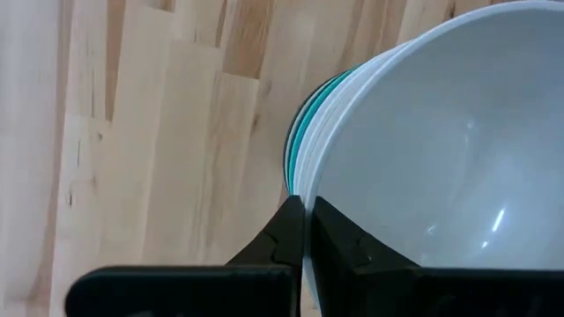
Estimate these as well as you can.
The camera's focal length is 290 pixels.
Prompt: Tell me if the white bowl at pixel (441,167) is nearer to the camera than 9 cm. Reply YES or NO.
Response: NO

Prompt: What is the depth value of the point at (270,55), in centimeters? Use a full sentence.
Response: Judging by eye, the point at (270,55) is 28.6 cm from the camera.

Prompt: Quick one: the point at (328,184) or the point at (348,42), which is farther out from the camera? Use a full sentence.
Response: Out of the point at (348,42) and the point at (328,184), the one further from the camera is the point at (348,42).

Prompt: How far is the white bowl at pixel (441,167) to the point at (348,42), in centimeters? Use a full sentence.
Response: From the white bowl at pixel (441,167) to the point at (348,42) it is 19.4 cm.

Prompt: Report the point-to-point distance between the point at (270,55) and the point at (352,15). Measure in centimeters. Use a full sentence.
Response: distance from the point at (270,55) to the point at (352,15) is roughly 9.3 cm

Prompt: From this vantage point, how far off is the point at (357,17), in centimeters? Use a full sentence.
Response: The distance between the lens and the point at (357,17) is 28.9 cm.

